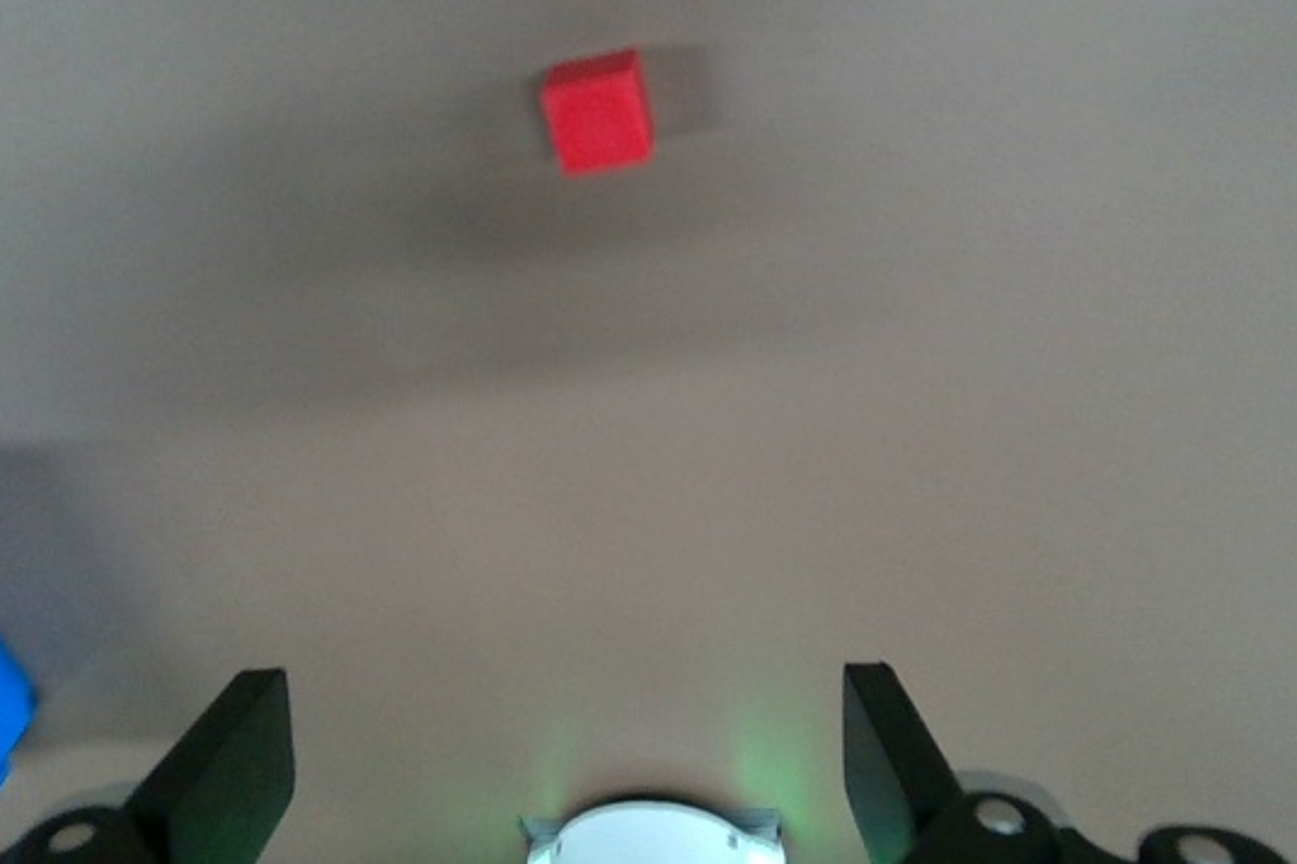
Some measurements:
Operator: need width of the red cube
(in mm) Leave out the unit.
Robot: 39
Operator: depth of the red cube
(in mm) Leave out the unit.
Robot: 363
